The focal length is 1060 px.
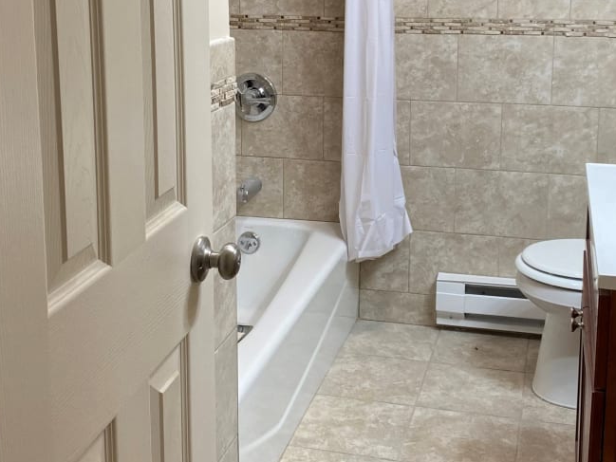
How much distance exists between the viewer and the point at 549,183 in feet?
12.7

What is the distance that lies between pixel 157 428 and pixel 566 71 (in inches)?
105

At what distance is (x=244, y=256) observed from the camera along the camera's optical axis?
3902 mm

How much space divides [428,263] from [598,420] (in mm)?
2321

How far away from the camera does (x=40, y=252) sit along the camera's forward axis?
1.04 meters

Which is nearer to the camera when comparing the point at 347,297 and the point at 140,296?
the point at 140,296

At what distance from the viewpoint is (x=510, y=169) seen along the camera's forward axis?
3.88 meters

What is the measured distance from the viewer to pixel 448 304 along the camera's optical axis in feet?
13.2

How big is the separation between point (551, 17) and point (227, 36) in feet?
6.39

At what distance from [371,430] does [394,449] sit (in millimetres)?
146

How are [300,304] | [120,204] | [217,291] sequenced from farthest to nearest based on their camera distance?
[300,304], [217,291], [120,204]

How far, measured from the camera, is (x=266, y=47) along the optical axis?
3.90 metres

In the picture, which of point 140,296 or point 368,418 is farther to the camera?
point 368,418

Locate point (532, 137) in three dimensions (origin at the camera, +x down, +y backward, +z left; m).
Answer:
(-0.34, -3.82, -0.81)

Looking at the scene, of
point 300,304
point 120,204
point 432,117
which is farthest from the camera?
point 432,117

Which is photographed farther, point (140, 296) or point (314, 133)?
point (314, 133)

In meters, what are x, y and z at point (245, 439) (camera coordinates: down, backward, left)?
(0.54, -2.71, 0.16)

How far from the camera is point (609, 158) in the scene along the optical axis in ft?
12.4

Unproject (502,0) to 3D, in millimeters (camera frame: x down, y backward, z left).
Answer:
(-812, -3736, -685)

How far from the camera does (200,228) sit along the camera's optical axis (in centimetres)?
159

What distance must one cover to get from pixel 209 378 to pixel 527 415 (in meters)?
1.90

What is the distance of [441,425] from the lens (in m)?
3.25

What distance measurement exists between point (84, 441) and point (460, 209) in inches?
115
